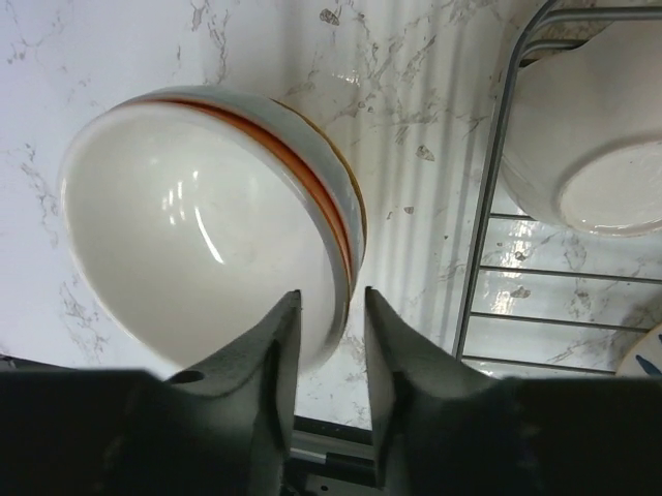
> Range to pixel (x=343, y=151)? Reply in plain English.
From the lens, pixel (x=343, y=151) is about 9.1 inches away.
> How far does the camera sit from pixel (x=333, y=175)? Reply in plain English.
Pixel (x=333, y=175) has a depth from the camera of 5.7 inches.
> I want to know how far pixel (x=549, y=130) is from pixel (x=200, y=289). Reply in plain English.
The 3D distance between pixel (x=549, y=130) and pixel (x=200, y=289) comes to 6.8 inches.
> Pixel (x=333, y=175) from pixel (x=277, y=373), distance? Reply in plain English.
Pixel (x=277, y=373) lies at a distance from pixel (x=333, y=175) of about 3.2 inches.
